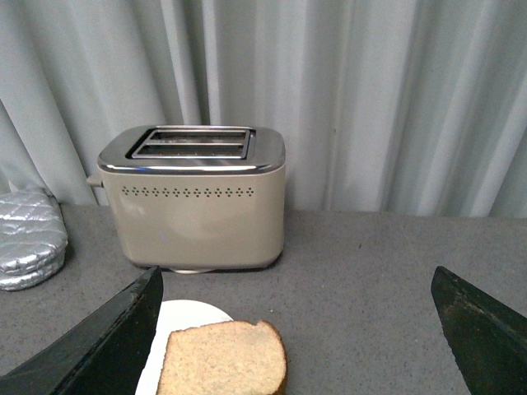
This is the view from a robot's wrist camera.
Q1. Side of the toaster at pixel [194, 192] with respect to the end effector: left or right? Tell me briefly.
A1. Left, that's it.

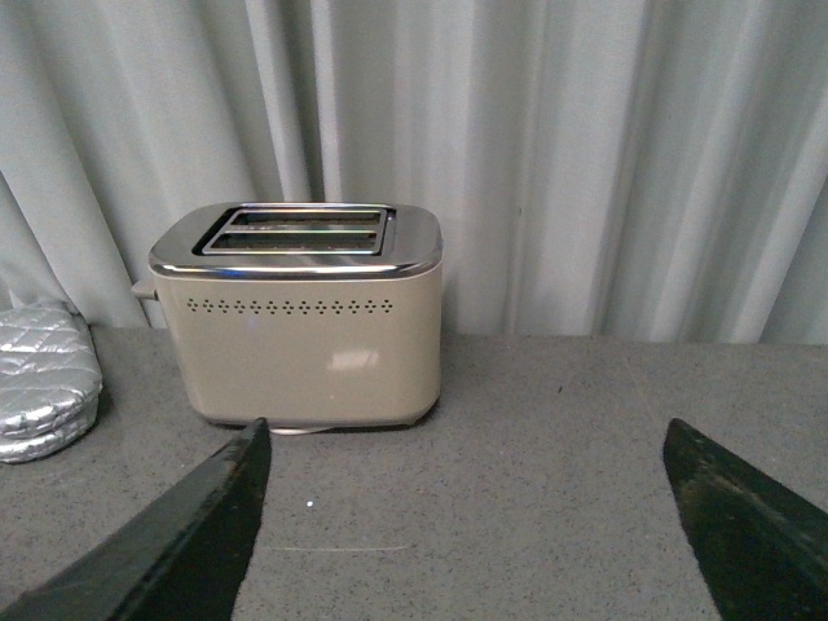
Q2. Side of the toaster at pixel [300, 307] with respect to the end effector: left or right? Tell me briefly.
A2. Left, that's it.

